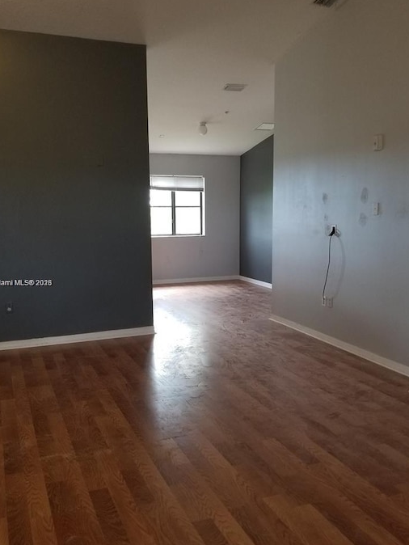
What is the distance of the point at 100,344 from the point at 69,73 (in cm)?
280

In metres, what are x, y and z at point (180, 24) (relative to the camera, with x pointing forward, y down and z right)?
(4.27, -2.36, -0.23)

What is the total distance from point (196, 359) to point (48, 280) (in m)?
1.81

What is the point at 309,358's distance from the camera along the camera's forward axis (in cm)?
403

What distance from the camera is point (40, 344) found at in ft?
15.1

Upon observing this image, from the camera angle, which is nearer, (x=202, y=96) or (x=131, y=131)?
(x=131, y=131)

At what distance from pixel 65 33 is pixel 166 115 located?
2.75 metres

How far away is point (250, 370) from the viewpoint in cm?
370

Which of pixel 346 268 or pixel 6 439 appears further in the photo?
pixel 346 268

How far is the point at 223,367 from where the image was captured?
12.5 feet

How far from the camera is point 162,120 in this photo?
7.32 metres

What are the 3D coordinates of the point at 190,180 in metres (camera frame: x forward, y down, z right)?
(9.48, -1.95, -0.30)

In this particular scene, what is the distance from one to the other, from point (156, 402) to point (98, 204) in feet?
8.18

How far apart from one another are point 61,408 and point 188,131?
6026mm

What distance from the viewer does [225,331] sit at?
5148 millimetres

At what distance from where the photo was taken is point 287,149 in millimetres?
5228

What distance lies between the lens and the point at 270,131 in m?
8.10

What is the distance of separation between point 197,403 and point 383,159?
255 centimetres

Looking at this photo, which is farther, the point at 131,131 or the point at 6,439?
the point at 131,131

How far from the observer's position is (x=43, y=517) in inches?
72.7

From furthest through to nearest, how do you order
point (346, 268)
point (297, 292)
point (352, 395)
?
1. point (297, 292)
2. point (346, 268)
3. point (352, 395)

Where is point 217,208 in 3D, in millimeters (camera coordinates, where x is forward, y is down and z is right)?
(9631, -1391, 290)

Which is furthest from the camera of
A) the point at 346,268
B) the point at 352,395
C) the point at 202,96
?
the point at 202,96
